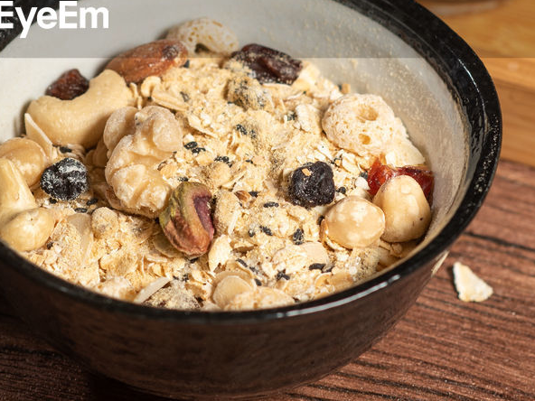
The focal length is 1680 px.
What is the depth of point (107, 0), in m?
0.368
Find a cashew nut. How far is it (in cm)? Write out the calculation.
Position in the image: (81, 111)
Opposite edges: (42, 131), (128, 88)
Apparent size = √((128 - 42)² + (131 - 88)²) = 96 px
Physical size ≈ 2.1 cm
Depth = focal length × physical size / apparent size = 1680 × 2.1 / 96 = 36.8 cm
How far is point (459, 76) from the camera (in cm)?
34.6
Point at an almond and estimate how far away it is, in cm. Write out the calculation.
Position in the image: (149, 60)
Opposite edges: (105, 67), (187, 50)
Apparent size = √((187 - 105)² + (67 - 50)²) = 84 px
Physical size ≈ 1.8 cm
Depth = focal length × physical size / apparent size = 1680 × 1.8 / 84 = 36.0 cm
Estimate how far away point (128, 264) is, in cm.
34.0
